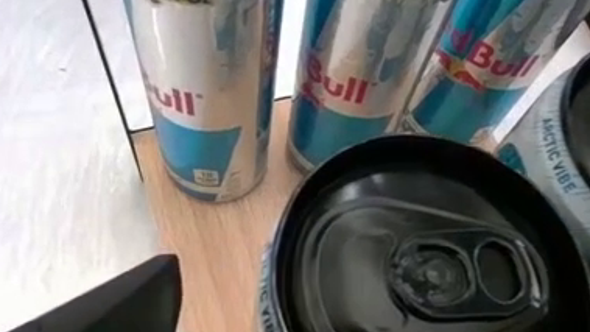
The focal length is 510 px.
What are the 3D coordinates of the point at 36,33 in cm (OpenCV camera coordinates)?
(-17.7, -9.0, 35.9)

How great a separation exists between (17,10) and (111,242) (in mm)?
195

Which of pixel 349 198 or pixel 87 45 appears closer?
pixel 349 198

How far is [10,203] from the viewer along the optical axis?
292mm

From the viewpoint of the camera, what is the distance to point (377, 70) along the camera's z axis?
18.6cm

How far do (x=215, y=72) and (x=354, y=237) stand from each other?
0.331 ft

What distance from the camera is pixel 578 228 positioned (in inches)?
3.84

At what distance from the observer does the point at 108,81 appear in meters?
0.34

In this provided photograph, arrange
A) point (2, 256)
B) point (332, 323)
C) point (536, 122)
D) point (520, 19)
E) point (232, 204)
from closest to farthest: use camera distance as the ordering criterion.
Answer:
point (332, 323) < point (536, 122) < point (520, 19) < point (232, 204) < point (2, 256)

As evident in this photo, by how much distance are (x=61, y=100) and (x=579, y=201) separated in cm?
31.6

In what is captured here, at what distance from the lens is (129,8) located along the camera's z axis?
159 mm

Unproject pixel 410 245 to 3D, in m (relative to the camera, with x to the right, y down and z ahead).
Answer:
(0.020, 0.014, 0.086)

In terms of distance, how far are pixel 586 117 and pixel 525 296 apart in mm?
46

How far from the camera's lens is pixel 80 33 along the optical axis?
0.36 metres

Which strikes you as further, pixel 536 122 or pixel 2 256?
pixel 2 256

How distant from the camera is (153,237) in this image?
0.29 m

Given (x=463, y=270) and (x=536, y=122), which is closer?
(x=463, y=270)

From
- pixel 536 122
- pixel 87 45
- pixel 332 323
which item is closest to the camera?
pixel 332 323

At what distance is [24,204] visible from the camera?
29.3cm

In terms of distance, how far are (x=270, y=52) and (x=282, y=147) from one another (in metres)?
0.10

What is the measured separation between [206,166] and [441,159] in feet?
0.47

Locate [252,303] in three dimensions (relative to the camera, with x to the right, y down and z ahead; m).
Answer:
(-0.019, 0.063, 0.229)

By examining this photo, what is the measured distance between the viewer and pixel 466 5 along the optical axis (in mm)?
203
